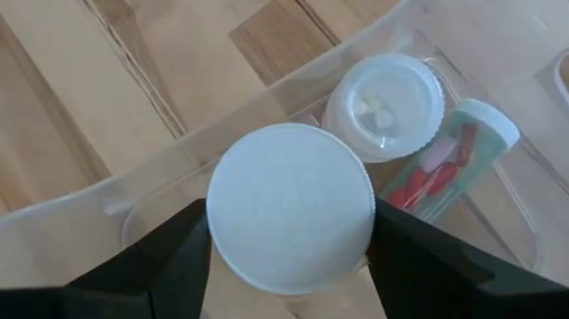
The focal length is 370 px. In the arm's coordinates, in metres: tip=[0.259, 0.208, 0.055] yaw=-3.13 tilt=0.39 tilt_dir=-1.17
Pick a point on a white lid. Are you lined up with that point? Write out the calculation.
White lid: at (290, 196)
Where the gripper would land: (293, 211)
Gap right in the picture ~ 0.000 m
Gap up in the picture ~ 0.007 m
Picture right, in the arm's axes = (cos(yaw), sin(yaw)) = (cos(-3.13), sin(-3.13)) = (-1.000, -0.012)
Picture up, in the arm's axes = (-sin(yaw), cos(yaw)) = (0.012, -1.000)
Move = gap right * picture right + gap up * picture up = 0.000 * (-1.000, -0.012) + 0.007 * (0.012, -1.000) = (0.000, -0.007) m
New position = tip + move = (0.259, 0.208) + (0.000, -0.007) = (0.259, 0.201) m
Length of the move = sqrt(0.000**2 + (-0.007)**2) = 0.007 m
Lined up (within 0.02 m)? 0.007 < 0.02, so yes
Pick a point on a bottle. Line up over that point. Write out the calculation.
Bottle: at (478, 134)
Where the gripper would land: (293, 211)
Gap right in the picture ~ 0.070 m
Gap up in the picture ~ 0.025 m
Picture right, in the arm's axes = (cos(yaw), sin(yaw)) = (cos(-3.13), sin(-3.13)) = (-1.000, -0.012)
Picture up, in the arm's axes = (-sin(yaw), cos(yaw)) = (0.012, -1.000)
Move = gap right * picture right + gap up * picture up = 0.070 * (-1.000, -0.012) + 0.025 * (0.012, -1.000) = (-0.070, -0.026) m
New position = tip + move = (0.259, 0.208) + (-0.070, -0.026) = (0.189, 0.182) m
Length of the move = sqrt((-0.070)**2 + (-0.026)**2) = 0.075 m
Already lined up (within 0.02 m)? 0.075 >= 0.02, so no
